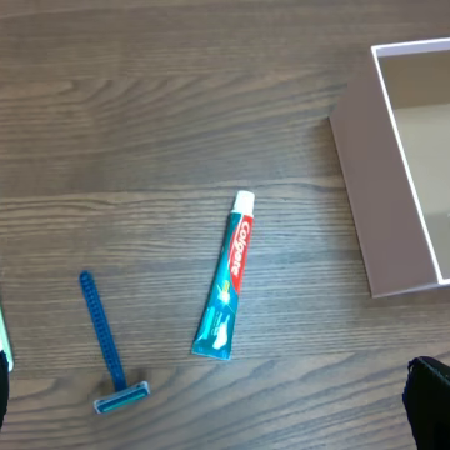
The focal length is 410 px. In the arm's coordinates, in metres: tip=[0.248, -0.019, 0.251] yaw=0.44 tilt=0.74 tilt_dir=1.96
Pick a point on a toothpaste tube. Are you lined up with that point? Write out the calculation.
Toothpaste tube: at (214, 336)
Going straight down, the gripper lands at: (192, 351)
Error right in the picture ≈ 0.018 m
Error up in the picture ≈ 0.013 m
Picture right, in the arm's axes = (cos(yaw), sin(yaw)) = (cos(0.44), sin(0.44)) = (0.905, 0.426)
Picture up, in the arm's axes = (-sin(yaw), cos(yaw)) = (-0.426, 0.905)
Move = error right * picture right + error up * picture up = 0.018 * (0.905, 0.426) + 0.013 * (-0.426, 0.905) = (0.011, 0.019) m
New position = tip + move = (0.248, -0.019) + (0.011, 0.019) = (0.259, 0.000) m
Length of the move = sqrt(0.011^2 + 0.019^2) = 0.022 m
Lined up (within 0.02 m)? 0.022 >= 0.02, so no
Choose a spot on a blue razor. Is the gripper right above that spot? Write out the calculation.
Blue razor: at (130, 394)
Going straight down, the gripper lands at: (192, 351)
Error right in the picture ≈ -0.048 m
Error up in the picture ≈ -0.033 m
Picture right, in the arm's axes = (cos(yaw), sin(yaw)) = (cos(0.44), sin(0.44)) = (0.905, 0.426)
Picture up, in the arm's axes = (-sin(yaw), cos(yaw)) = (-0.426, 0.905)
Move = error right * picture right + error up * picture up = -0.048 * (0.905, 0.426) + (-0.033) * (-0.426, 0.905) = (-0.029, -0.050) m
New position = tip + move = (0.248, -0.019) + (-0.029, -0.050) = (0.219, -0.069) m
Length of the move = sqrt((-0.029)^2 + (-0.050)^2) = 0.058 m
Lined up (within 0.02 m)? 0.058 >= 0.02, so no
